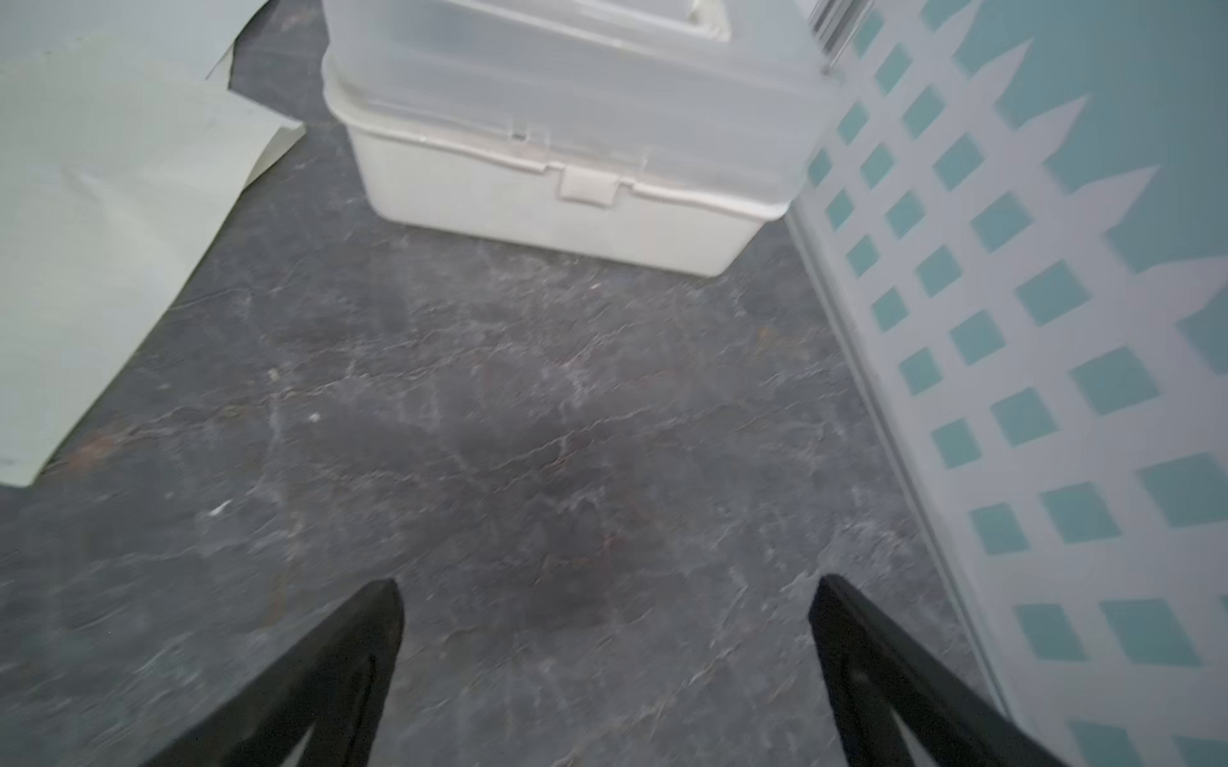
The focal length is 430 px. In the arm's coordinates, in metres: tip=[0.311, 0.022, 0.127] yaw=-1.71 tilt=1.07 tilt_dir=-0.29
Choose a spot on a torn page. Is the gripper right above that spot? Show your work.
Torn page: pixel (134, 150)
Going straight down, the gripper lands at: (536, 647)
Error right in the image ≈ -0.260 m
Error up in the image ≈ 0.230 m
Image right, in the arm's axes = (cos(yaw), sin(yaw)) = (cos(-1.71), sin(-1.71)) = (-0.139, -0.990)
Image up, in the arm's axes = (-sin(yaw), cos(yaw)) = (0.990, -0.139)
Move = error right × image right + error up × image up = -0.260 × (-0.139, -0.990) + 0.230 × (0.990, -0.139) = (0.264, 0.225) m
Target = tip + move = (0.311, 0.022) + (0.264, 0.225) = (0.575, 0.247) m
Length of the move = √(0.264² + 0.225²) = 0.347 m
Lined up (within 0.02 m)? 0.347 ≥ 0.02, so no
